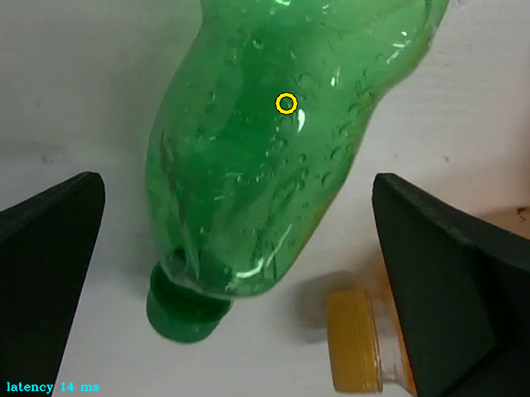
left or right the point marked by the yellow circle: right
